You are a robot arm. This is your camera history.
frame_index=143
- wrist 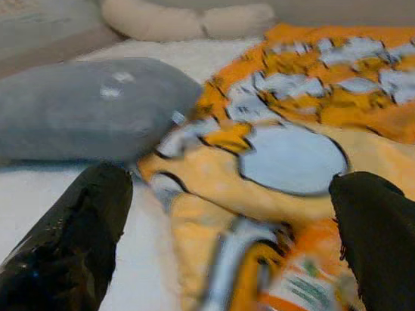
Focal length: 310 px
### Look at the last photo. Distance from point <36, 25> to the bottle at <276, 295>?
About 1132 millimeters.

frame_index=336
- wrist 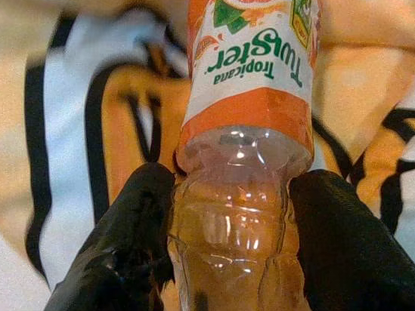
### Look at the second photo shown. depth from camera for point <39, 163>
Roughly 123 millimeters.

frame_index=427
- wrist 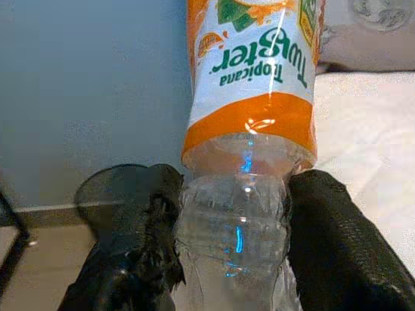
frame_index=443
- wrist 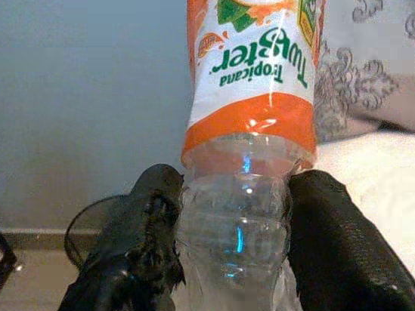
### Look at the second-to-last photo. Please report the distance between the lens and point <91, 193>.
About 916 millimeters from the camera.

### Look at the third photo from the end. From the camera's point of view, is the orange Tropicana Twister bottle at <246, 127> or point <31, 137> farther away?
Point <31, 137> is further.

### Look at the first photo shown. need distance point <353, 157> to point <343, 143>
Straight line: 20 millimeters.

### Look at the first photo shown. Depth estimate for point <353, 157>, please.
Its depth is about 332 millimeters.

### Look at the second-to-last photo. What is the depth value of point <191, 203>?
Estimated at 86 millimeters.

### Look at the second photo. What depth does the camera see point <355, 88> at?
It's roughly 141 millimeters from the lens.

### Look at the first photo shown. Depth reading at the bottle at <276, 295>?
About 207 millimeters.

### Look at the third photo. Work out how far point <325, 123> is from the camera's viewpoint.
Depth: 433 millimeters.

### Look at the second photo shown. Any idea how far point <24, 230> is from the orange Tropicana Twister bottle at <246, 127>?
About 100 millimeters, straight-line.

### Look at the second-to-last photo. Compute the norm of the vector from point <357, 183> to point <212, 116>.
It's about 304 millimeters.

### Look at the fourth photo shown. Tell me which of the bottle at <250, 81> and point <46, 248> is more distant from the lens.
Probably point <46, 248>.

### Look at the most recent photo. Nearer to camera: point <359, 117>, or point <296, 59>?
I'd say point <296, 59>.

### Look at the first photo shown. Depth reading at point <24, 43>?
It's about 984 millimeters away.

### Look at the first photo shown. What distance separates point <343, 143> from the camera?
I'd estimate 344 millimeters.

